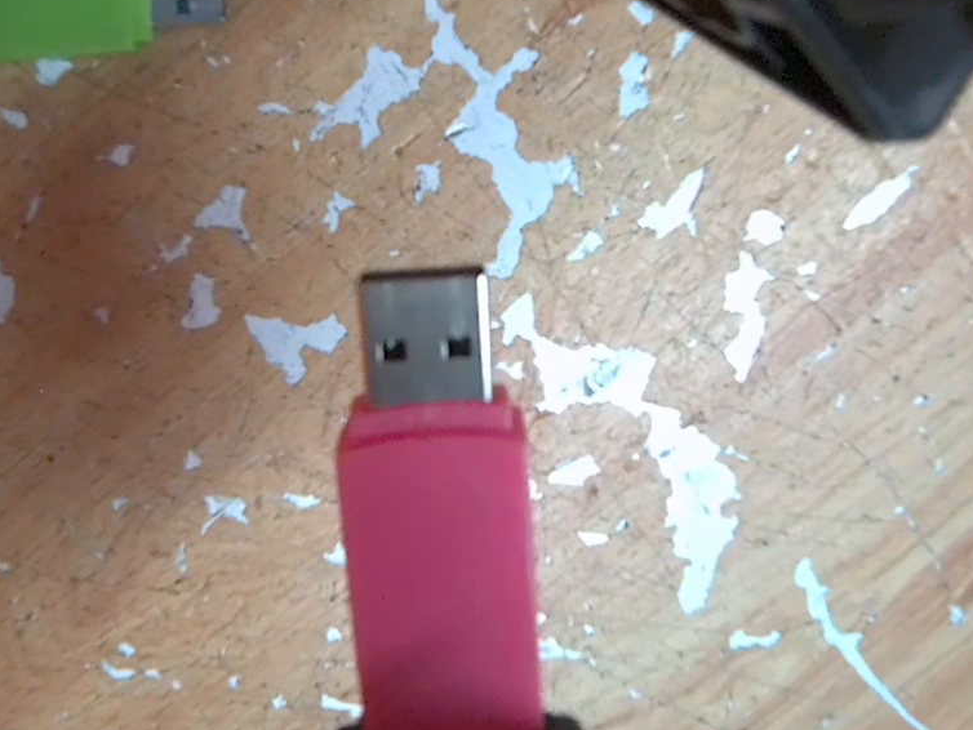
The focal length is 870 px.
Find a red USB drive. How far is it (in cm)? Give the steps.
Location: (439, 437)
Edges: (346, 552), (532, 540)
Size in the image = sqrt((532 - 346)^2 + (552 - 540)^2) = 186 px
Actual size ≈ 1.7 cm
Depth = focal length * actual size / size in the image = 870 * 1.7 / 186 = 8.0 cm
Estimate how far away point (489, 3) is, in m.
0.148
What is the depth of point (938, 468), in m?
0.176
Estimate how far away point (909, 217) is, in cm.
16.6
